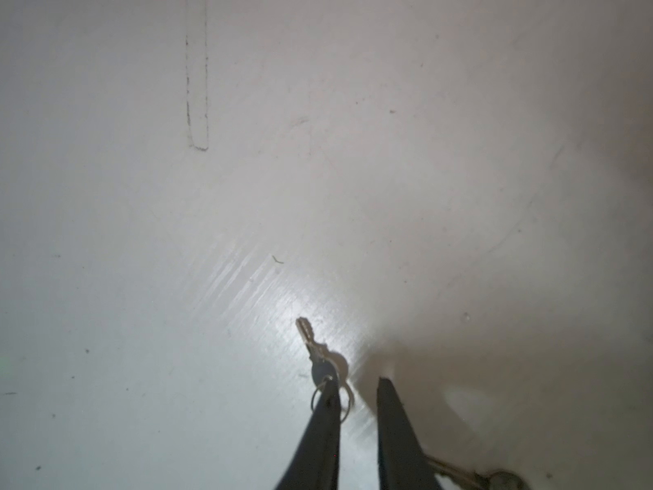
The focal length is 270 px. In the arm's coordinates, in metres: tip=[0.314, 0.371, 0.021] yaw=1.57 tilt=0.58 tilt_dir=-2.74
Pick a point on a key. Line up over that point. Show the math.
Key: at (323, 366)
Where the gripper would land: (364, 378)
Gap right in the image ≈ -0.017 m
Gap up in the image ≈ 0.003 m
Image right, in the arm's axes = (cos(yaw), sin(yaw)) = (cos(1.57), sin(1.57)) = (0.001, 1.000)
Image up, in the arm's axes = (-sin(yaw), cos(yaw)) = (-1.000, 0.001)
Move = gap right × image right + gap up × image up = -0.017 × (0.001, 1.000) + 0.003 × (-1.000, 0.001) = (-0.003, -0.017) m
Goal = tip + move = (0.314, 0.371) + (-0.003, -0.017) = (0.311, 0.354) m
Length of the move = √((-0.003)² + (-0.017)²) = 0.017 m
Lined up before the move (within 0.02 m)? 0.017 < 0.02, so yes
